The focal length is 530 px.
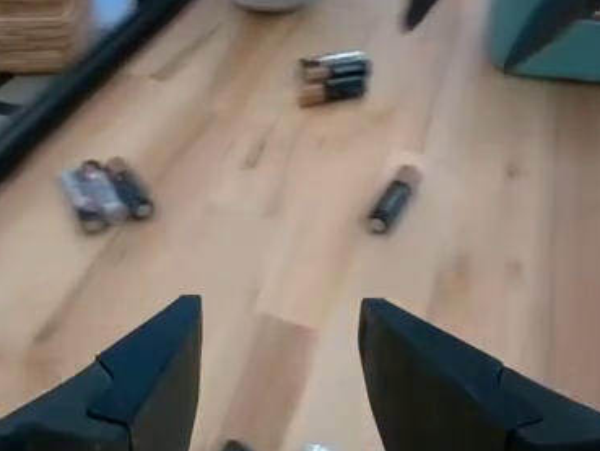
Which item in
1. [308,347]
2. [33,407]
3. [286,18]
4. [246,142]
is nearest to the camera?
[33,407]

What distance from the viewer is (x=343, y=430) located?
0.222 metres

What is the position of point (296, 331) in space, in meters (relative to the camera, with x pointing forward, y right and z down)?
(0.254, -0.002, 0.051)

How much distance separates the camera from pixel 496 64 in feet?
1.365

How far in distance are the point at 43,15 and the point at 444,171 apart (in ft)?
6.263

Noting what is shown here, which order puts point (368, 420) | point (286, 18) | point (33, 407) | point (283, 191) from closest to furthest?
point (33, 407) < point (368, 420) < point (283, 191) < point (286, 18)

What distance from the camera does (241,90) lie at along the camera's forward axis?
1.297ft

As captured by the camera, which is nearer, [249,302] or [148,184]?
[249,302]

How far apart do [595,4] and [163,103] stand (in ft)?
0.880

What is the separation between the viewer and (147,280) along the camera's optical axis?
27.1cm

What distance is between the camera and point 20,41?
181.9 cm

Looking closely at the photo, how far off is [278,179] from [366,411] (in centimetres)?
15.2

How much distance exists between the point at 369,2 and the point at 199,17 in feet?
0.516

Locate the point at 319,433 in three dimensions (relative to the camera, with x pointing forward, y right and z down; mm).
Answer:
(220, 8, 87)

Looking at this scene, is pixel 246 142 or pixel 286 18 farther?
pixel 286 18

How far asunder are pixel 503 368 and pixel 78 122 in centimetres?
35.7

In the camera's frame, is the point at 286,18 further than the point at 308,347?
Yes

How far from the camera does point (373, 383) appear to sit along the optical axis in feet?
0.322

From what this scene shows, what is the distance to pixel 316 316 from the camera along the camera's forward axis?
0.260 metres

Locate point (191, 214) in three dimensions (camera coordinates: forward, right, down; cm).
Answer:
(30.5, -6.5, -0.7)

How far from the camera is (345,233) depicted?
0.978 feet

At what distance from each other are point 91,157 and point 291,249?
0.155m

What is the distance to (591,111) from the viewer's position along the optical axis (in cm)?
38.0
